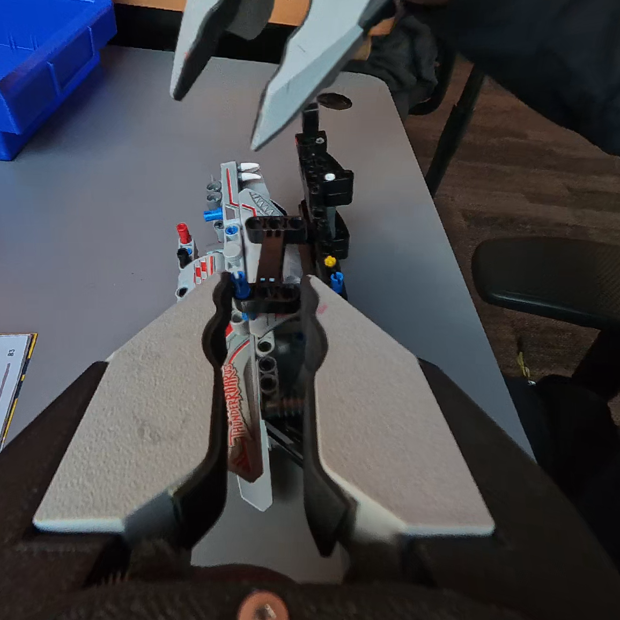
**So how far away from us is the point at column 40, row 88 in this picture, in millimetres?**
I'd estimate 287 mm.

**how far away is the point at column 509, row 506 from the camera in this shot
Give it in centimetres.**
The depth is 6.9 cm.

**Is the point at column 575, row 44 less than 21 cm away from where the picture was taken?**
No

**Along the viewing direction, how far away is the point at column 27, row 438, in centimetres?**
Depth: 7.1 cm.

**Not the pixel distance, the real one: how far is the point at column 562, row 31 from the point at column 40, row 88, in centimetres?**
Somewhere around 33.0 cm.

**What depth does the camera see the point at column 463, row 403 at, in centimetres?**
Estimated at 8.8 cm.

